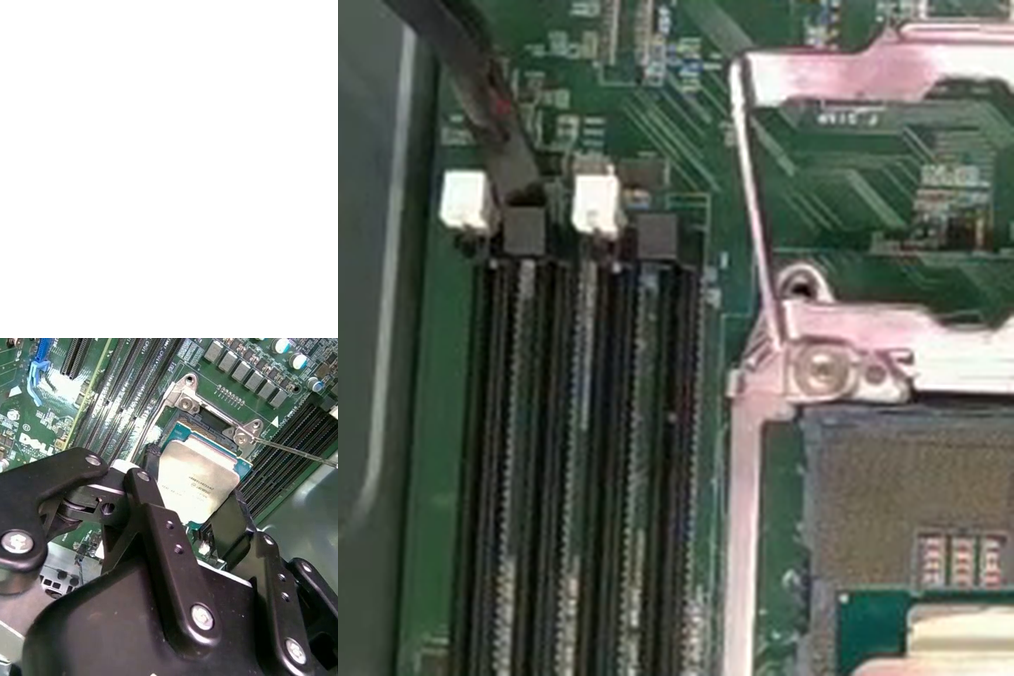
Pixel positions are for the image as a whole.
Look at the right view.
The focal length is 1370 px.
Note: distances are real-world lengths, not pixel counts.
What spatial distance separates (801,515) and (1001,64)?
88 millimetres

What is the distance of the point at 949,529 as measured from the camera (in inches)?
8.53

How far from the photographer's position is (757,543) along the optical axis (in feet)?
0.736

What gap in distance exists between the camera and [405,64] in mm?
231

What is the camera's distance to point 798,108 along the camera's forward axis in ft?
0.733

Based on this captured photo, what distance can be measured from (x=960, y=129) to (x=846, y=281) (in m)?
0.031

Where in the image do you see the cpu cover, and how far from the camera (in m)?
(971, 64), 0.163 m

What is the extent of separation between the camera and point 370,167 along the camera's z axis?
8.86 inches

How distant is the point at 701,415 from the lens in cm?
22.6

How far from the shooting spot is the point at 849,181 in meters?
0.222

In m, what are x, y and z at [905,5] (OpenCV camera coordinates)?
(0.037, -0.055, 0.220)

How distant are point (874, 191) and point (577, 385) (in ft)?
0.187

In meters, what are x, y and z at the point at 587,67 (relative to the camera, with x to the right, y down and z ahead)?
(-0.014, -0.045, 0.232)

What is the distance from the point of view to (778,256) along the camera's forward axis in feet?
0.737
